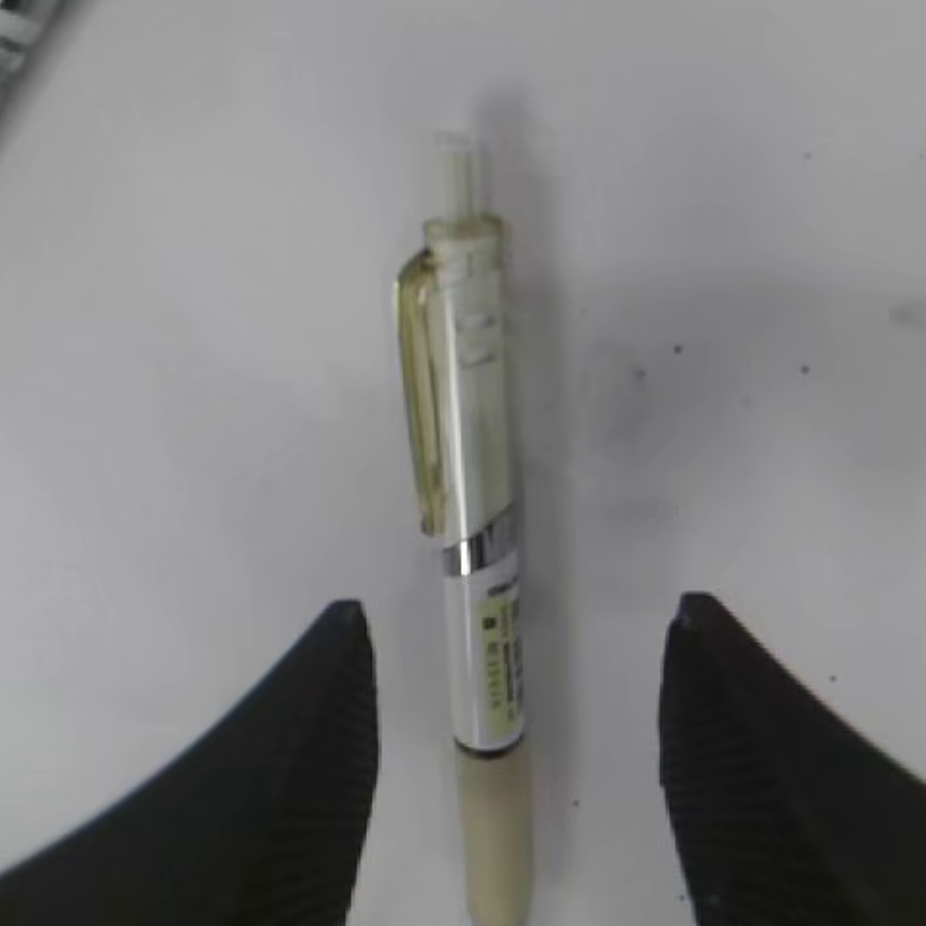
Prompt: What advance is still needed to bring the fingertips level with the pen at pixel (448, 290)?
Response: The axial distance from the jaws to the pen at pixel (448, 290) is 2.4 cm.

